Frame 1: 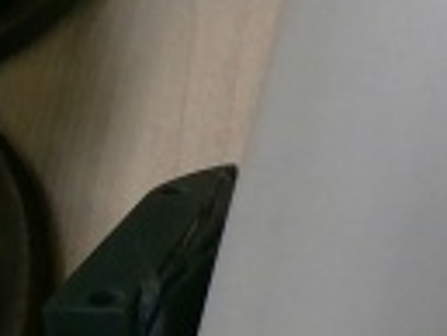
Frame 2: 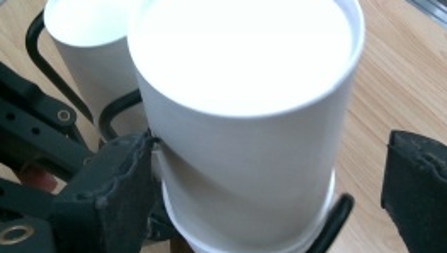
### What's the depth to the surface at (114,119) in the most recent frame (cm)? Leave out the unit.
19.2

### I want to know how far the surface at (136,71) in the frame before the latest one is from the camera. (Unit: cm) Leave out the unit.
19.3

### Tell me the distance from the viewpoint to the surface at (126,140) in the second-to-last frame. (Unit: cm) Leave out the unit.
18.9

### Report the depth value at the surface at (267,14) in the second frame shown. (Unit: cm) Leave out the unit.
10.4

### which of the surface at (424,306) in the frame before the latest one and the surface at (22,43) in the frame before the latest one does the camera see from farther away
surface at (22,43) in the frame before the latest one

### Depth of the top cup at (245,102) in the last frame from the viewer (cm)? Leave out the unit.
8.9

